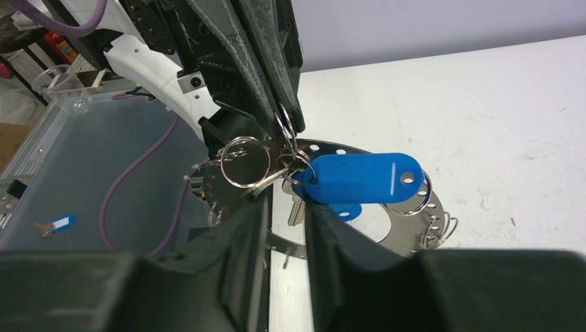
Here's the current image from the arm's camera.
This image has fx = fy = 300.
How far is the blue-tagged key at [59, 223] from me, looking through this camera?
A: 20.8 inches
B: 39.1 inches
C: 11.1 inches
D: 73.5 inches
A: 20.8 inches
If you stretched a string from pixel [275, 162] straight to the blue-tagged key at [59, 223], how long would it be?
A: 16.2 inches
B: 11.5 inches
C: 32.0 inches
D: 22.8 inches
D: 22.8 inches
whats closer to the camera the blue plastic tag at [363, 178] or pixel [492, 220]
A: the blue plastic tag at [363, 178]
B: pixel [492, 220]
A: the blue plastic tag at [363, 178]
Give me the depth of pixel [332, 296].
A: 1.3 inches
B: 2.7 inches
B: 2.7 inches
